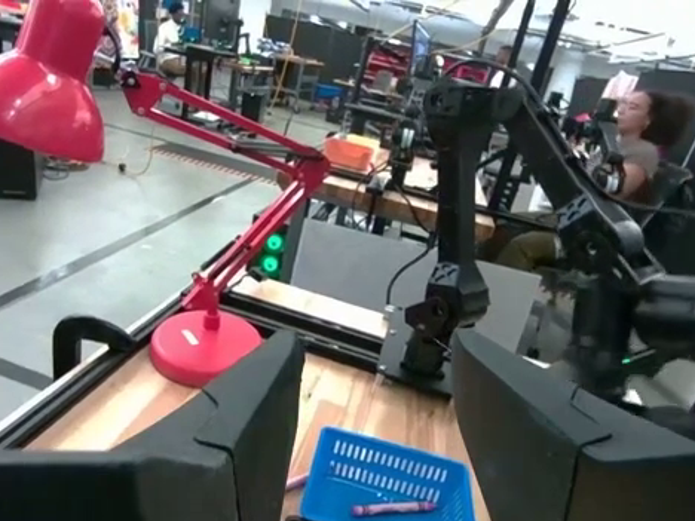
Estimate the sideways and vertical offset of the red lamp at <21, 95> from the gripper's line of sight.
left: 26.3cm, up: 5.7cm
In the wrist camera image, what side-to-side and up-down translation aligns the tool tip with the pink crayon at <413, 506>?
right: 6.7cm, down: 33.2cm
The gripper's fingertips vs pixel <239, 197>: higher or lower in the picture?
lower
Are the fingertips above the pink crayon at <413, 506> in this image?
yes
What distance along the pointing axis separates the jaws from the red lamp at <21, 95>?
30.9cm
